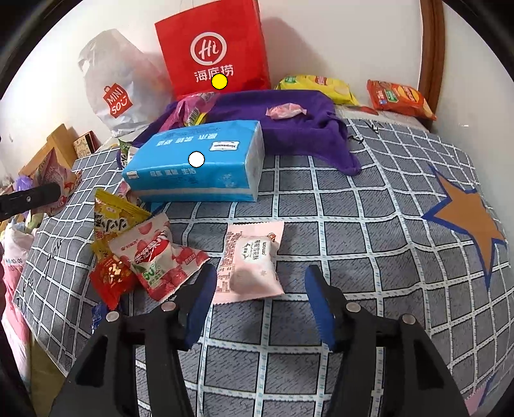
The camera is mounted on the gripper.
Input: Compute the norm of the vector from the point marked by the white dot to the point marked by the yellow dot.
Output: 321 mm
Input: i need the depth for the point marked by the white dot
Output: 169 mm
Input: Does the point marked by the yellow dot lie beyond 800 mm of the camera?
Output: no
